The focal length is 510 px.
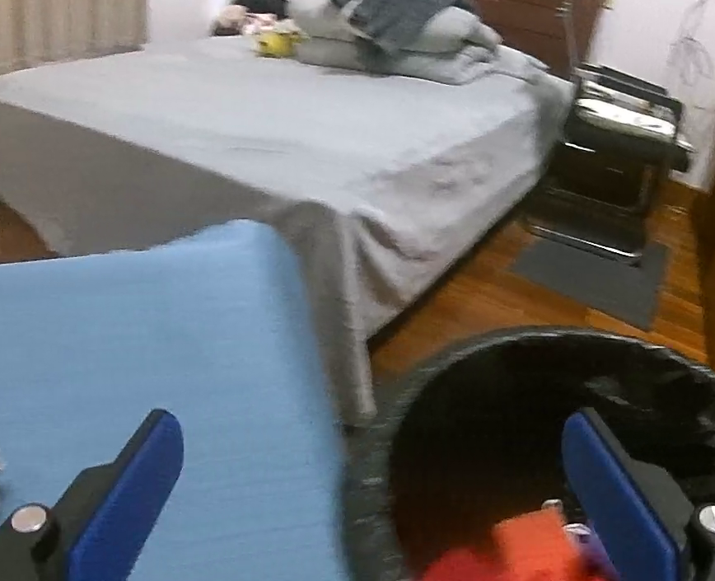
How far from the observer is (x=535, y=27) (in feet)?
7.18

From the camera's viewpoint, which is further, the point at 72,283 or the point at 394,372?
the point at 394,372

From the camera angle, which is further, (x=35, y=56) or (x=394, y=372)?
(x=35, y=56)

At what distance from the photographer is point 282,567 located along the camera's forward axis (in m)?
0.23

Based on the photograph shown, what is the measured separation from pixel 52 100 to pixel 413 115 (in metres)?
1.04

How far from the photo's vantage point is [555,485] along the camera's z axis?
0.40 metres

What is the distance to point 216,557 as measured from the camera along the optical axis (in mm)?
226

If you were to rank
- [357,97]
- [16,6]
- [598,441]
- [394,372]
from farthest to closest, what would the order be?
[16,6], [357,97], [394,372], [598,441]

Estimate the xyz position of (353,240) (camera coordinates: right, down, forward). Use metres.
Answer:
(-0.006, -0.078, 0.786)

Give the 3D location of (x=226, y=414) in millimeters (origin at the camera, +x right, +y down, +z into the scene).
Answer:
(-84, 79, 309)

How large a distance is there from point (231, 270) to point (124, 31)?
2.58 m

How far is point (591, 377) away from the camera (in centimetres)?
39.2

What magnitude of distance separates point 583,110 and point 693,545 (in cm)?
176.4

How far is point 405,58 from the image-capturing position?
163.9 centimetres

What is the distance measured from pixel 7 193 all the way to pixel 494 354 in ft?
6.06

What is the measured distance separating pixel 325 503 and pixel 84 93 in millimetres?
1396

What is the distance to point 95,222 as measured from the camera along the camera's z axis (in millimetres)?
1166

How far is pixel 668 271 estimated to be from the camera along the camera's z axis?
1653 millimetres

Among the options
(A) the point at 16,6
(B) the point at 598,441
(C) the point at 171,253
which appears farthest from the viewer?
(A) the point at 16,6

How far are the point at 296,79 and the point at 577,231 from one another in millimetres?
1139

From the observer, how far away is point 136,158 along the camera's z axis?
3.151 ft

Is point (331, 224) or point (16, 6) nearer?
point (331, 224)

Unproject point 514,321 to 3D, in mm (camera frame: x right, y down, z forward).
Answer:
(416, 84, 1301)
